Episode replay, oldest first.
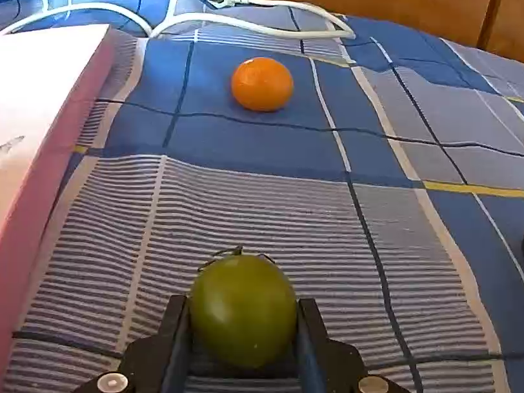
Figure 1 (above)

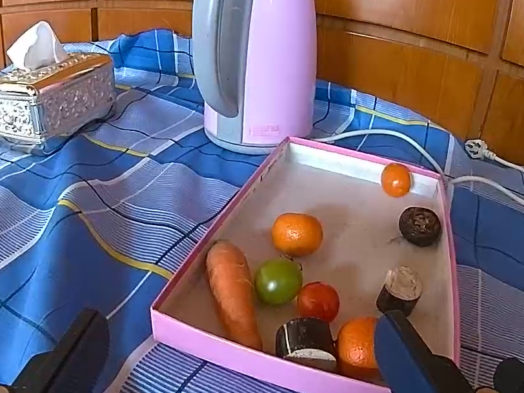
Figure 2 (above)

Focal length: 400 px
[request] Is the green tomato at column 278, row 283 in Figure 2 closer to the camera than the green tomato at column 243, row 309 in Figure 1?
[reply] No
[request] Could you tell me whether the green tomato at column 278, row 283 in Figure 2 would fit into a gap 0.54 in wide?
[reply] No
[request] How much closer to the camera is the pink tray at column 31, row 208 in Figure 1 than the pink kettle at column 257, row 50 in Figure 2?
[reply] 11.2 in
